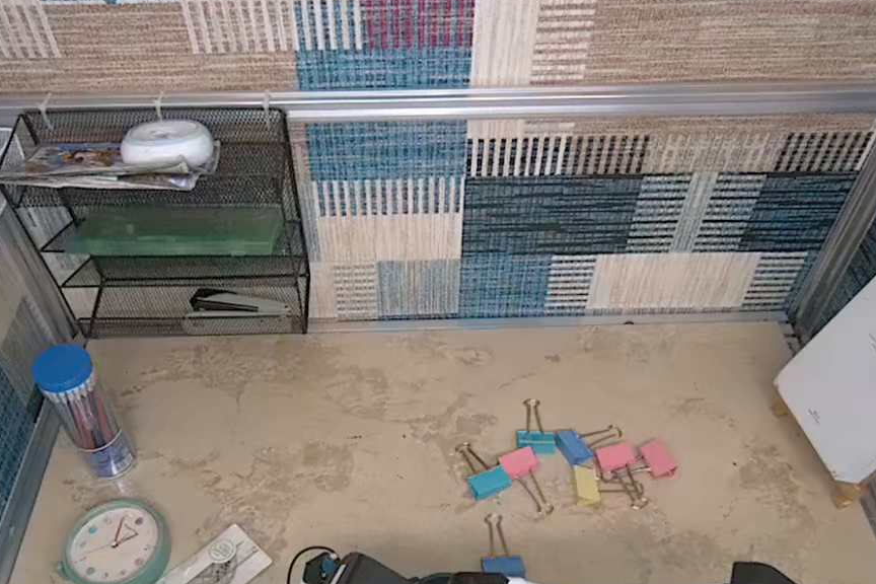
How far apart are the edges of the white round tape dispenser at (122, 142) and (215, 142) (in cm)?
10.9
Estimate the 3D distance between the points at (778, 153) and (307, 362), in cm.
73.0
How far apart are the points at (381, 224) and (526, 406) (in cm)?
34.0
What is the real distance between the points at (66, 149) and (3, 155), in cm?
8.5
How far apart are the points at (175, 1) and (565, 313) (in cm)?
72.5
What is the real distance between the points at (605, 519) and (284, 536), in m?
0.419
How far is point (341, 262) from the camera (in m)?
1.182
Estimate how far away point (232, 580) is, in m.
0.954
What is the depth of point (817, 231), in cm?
114.9
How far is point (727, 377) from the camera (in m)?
1.168
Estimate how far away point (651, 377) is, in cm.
117.0
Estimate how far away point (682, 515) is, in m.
1.009
